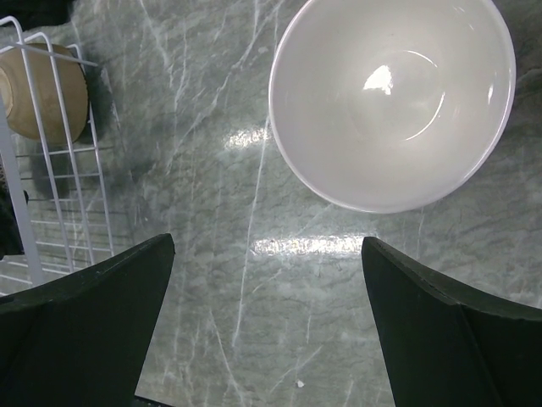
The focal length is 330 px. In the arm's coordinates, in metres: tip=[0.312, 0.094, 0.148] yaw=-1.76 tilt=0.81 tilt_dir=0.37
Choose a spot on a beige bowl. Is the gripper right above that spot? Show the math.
Beige bowl: at (13, 82)
Where the gripper would land: (356, 194)
Gap right in the picture ≈ -0.315 m
Gap up in the picture ≈ 0.097 m
Picture right, in the arm's axes = (cos(yaw), sin(yaw)) = (cos(-1.76), sin(-1.76)) = (-0.188, -0.982)
Picture up, in the arm's axes = (-sin(yaw), cos(yaw)) = (0.982, -0.188)
Move = gap right × picture right + gap up × picture up = -0.315 × (-0.188, -0.982) + 0.097 × (0.982, -0.188) = (0.154, 0.291) m
Goal = tip + move = (0.312, 0.094) + (0.154, 0.291) = (0.466, 0.385) m
Distance to move = √(0.154² + 0.291²) = 0.329 m
Lined up (within 0.02 m)? 0.329 ≥ 0.02, so no
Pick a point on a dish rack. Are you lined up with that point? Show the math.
Dish rack: at (69, 211)
Where the gripper would land: (356, 194)
Gap right in the picture ≈ -0.398 m
Gap up in the picture ≈ -0.058 m
Picture right, in the arm's axes = (cos(yaw), sin(yaw)) = (cos(-1.76), sin(-1.76)) = (-0.188, -0.982)
Picture up, in the arm's axes = (-sin(yaw), cos(yaw)) = (0.982, -0.188)
Move = gap right × picture right + gap up × picture up = -0.398 × (-0.188, -0.982) + (-0.058) × (0.982, -0.188) = (0.018, 0.402) m
Goal = tip + move = (0.312, 0.094) + (0.018, 0.402) = (0.330, 0.496) m
Distance to move = √(0.018² + 0.402²) = 0.402 m
Lined up (within 0.02 m)? 0.402 ≥ 0.02, so no
